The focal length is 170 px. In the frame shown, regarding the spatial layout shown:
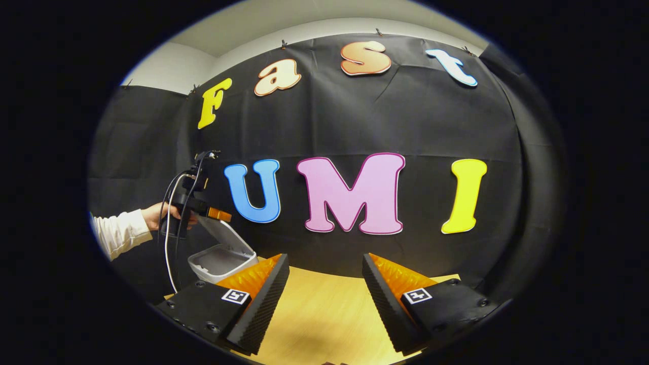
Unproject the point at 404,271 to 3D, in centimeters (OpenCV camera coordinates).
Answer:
(6.0, 7.4, 9.8)

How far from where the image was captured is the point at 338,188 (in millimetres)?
523

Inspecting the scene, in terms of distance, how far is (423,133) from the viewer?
1.332 ft

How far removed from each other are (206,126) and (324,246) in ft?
3.23

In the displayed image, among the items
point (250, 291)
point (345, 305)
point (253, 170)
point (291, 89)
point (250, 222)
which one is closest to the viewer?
point (250, 291)

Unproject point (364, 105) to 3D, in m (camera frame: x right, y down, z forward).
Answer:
(0.122, -0.301, 0.452)

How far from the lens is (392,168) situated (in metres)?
0.46

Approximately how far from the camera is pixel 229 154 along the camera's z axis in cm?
65.2

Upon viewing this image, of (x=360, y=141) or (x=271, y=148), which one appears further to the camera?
(x=271, y=148)

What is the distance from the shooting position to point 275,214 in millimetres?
641

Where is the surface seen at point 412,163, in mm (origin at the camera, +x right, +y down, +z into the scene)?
(260, -80, 436)

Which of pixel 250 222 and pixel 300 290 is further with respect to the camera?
pixel 250 222

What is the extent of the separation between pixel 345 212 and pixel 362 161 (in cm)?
19.7

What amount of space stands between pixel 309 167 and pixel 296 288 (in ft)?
1.92

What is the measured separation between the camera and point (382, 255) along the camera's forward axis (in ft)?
1.78

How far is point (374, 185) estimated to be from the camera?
48.3cm

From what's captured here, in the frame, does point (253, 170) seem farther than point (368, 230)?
Yes

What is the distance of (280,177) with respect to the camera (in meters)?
0.59

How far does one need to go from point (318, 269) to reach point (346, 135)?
66.6 centimetres

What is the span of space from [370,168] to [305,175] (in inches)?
8.70

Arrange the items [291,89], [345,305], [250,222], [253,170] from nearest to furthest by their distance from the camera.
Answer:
[345,305] → [291,89] → [253,170] → [250,222]

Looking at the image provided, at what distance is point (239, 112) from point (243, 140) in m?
0.17

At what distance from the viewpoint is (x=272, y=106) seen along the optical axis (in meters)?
0.55
